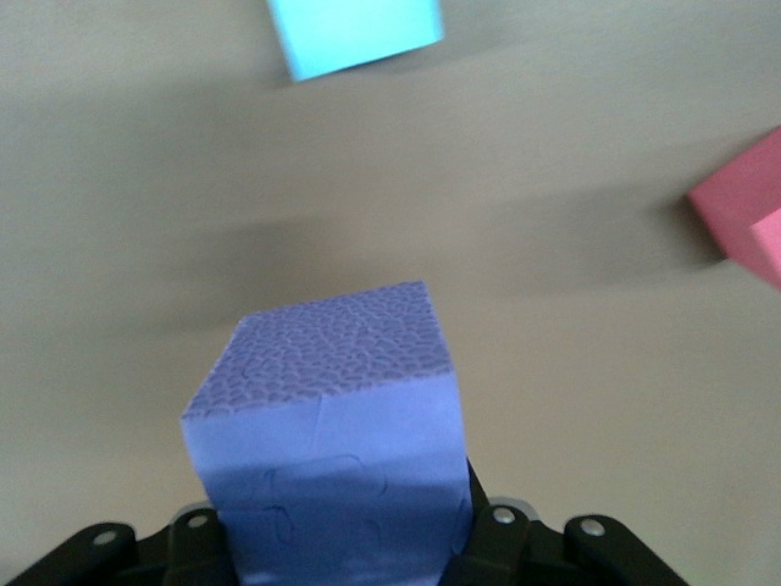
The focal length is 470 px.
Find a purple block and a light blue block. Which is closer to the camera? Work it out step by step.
Purple block: pixel (323, 430), depth ≈ 9.8 cm
Light blue block: pixel (326, 36), depth ≈ 18.8 cm
Depths: 9.8 < 18.8
Closer to the camera: purple block
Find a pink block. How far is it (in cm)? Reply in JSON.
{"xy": [738, 200], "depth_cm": 24.5}
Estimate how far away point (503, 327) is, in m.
0.326
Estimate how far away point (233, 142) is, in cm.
26.5
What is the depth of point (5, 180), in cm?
27.5
